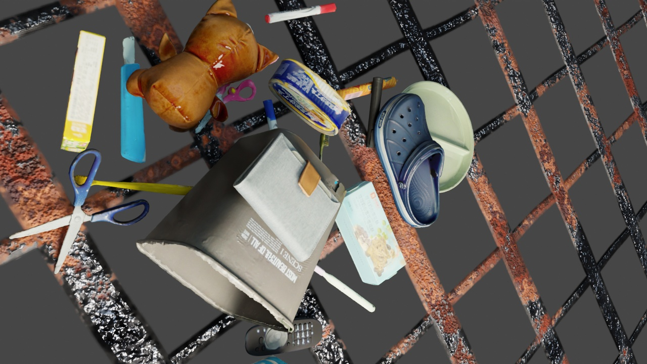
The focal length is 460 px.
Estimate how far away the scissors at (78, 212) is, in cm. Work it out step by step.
Edges: (90, 148), (15, 238)
Physical size parallel to the image plane ≈ 15.4 cm
Size in the image = √((90 − 15)² + (238 − 148)²) = 117 px
Distance = focal length × physical size ÷ size in the image = 460 × 15.4 ÷ 117 = 60.5 cm
